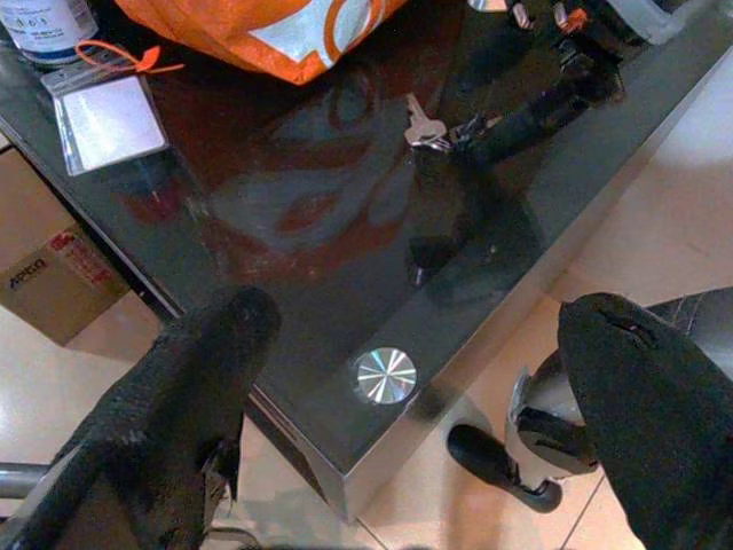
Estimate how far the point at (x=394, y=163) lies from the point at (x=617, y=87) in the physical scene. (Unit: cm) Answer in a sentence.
The direct distance between the point at (x=617, y=87) and the point at (x=394, y=163) works out to 11.7 centimeters.

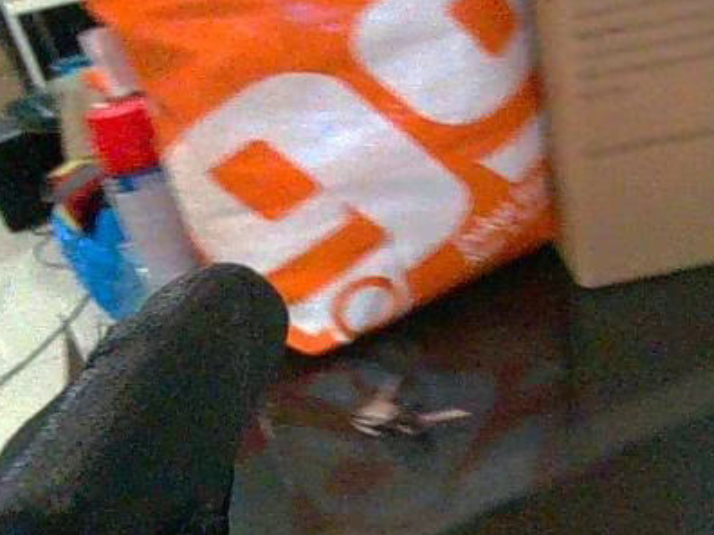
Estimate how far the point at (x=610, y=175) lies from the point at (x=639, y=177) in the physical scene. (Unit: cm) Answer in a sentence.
The direct distance between the point at (x=639, y=177) and the point at (x=610, y=175) works out to 2.2 centimeters.

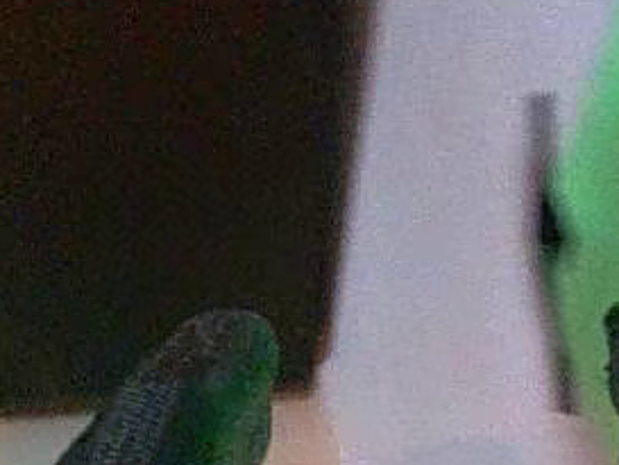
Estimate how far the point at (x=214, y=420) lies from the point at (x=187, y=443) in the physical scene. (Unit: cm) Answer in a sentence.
The direct distance between the point at (x=187, y=443) and the point at (x=214, y=420) works out to 0.4 centimeters.

